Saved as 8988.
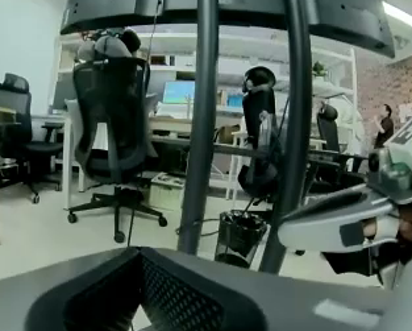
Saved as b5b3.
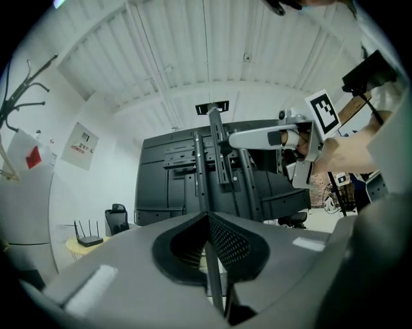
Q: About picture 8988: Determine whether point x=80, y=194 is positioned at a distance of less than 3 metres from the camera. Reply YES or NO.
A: YES
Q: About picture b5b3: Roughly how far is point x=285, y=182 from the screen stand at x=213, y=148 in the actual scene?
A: 0.47 metres
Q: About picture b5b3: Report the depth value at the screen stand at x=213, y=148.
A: 0.51 metres
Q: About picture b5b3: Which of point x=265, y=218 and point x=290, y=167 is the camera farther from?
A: Point x=265, y=218
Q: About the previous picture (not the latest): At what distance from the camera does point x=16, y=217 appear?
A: 0.91 metres
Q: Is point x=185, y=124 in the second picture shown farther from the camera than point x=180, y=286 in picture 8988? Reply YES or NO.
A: YES
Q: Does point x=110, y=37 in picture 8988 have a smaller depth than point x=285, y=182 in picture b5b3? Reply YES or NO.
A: NO
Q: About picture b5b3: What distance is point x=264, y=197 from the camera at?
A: 0.46 metres
